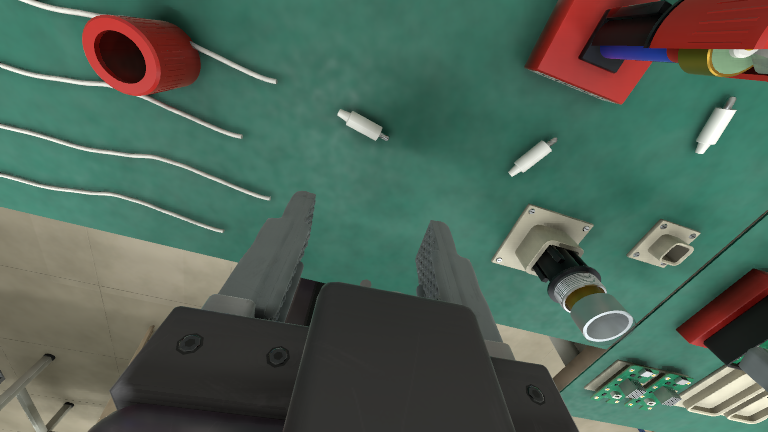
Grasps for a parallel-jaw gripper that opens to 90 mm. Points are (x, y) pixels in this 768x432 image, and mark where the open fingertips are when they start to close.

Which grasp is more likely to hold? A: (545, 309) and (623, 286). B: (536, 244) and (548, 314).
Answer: A

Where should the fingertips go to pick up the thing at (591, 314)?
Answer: [[549, 311], [616, 277]]

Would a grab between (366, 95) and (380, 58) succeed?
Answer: No

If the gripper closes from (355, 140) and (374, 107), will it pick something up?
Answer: Yes

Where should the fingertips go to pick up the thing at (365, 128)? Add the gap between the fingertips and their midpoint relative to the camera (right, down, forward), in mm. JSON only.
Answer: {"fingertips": [[356, 142], [374, 105]], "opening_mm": 34, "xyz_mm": [-16, -77, 244]}

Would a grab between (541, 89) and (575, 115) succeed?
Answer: No

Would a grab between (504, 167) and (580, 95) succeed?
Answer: No

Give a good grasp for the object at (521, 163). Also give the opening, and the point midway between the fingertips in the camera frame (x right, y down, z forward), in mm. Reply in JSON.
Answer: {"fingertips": [[519, 141], [539, 166]], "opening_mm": 33, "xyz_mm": [130, -55, 258]}

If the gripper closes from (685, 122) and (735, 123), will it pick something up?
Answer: Yes

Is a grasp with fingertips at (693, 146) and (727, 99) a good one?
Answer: No

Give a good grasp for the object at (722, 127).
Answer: [[686, 123], [732, 124]]

